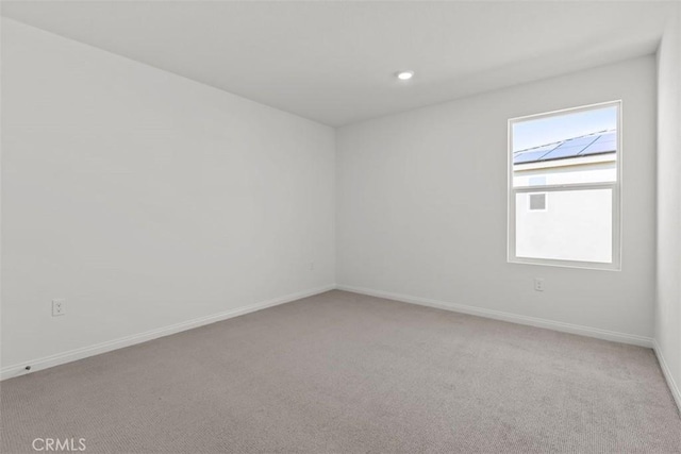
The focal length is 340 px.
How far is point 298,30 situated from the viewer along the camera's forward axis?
2477 mm

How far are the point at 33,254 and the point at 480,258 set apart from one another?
401 cm

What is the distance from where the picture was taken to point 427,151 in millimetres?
4199

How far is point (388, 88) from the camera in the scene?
3611 mm

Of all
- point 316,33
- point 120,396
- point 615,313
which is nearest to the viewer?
point 120,396

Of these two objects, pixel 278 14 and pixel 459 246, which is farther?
pixel 459 246

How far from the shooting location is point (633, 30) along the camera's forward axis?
2.48 metres

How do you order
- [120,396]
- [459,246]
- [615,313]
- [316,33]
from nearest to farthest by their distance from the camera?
[120,396], [316,33], [615,313], [459,246]

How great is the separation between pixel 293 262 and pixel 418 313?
1.74 metres

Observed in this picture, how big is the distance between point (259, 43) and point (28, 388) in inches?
113

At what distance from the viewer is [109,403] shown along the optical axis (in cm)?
201

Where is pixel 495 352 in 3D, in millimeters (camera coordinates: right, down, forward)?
(1268, 1028, 2777)

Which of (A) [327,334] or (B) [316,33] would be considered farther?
(A) [327,334]

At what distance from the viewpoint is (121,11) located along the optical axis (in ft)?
7.42

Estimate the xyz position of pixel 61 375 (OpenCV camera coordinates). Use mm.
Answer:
(-1946, 1038, 2363)

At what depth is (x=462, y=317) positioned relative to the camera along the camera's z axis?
12.3ft

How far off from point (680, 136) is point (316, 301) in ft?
12.1

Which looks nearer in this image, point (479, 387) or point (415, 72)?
point (479, 387)

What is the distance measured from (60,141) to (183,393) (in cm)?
208

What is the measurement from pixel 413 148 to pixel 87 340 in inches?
152

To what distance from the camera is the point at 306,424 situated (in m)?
1.80

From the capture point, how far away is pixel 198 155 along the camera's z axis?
3447 mm

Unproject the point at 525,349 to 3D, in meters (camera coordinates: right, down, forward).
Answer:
(1.55, 1.03, 2.85)
